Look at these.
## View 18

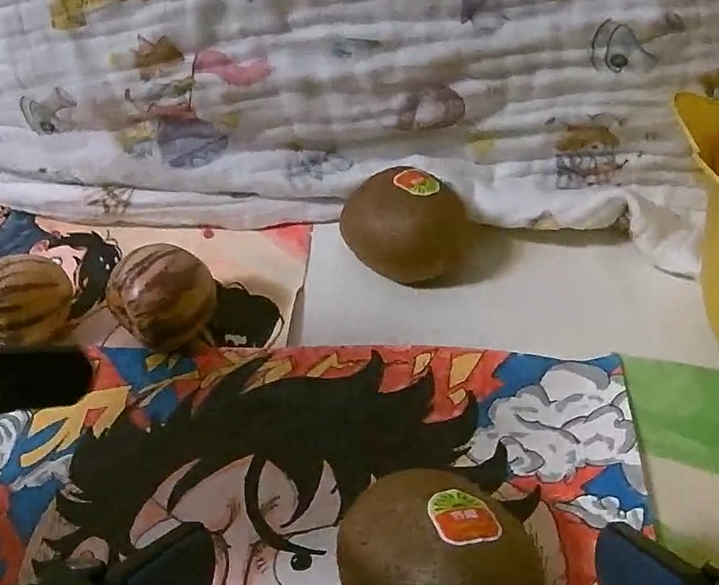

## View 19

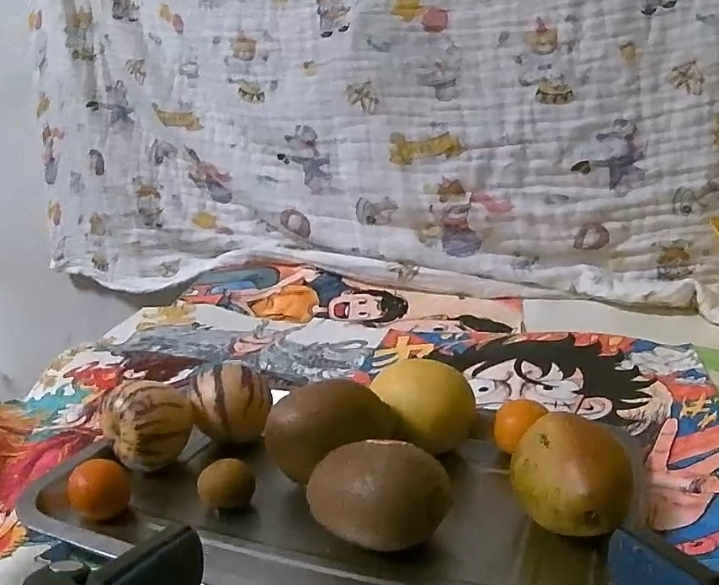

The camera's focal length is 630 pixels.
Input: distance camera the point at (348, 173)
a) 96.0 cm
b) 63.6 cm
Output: b
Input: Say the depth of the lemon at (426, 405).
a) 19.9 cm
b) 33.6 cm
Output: b
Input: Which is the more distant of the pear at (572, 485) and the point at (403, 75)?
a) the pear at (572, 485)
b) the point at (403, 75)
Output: b
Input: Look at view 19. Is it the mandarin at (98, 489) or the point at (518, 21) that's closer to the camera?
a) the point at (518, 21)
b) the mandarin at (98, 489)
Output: b
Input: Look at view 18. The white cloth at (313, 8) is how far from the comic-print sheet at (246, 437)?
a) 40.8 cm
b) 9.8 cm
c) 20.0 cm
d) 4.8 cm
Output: c
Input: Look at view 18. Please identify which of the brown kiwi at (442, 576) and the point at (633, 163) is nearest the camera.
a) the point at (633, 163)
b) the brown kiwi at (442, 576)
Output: b
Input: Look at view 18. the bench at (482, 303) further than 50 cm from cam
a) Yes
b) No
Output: b
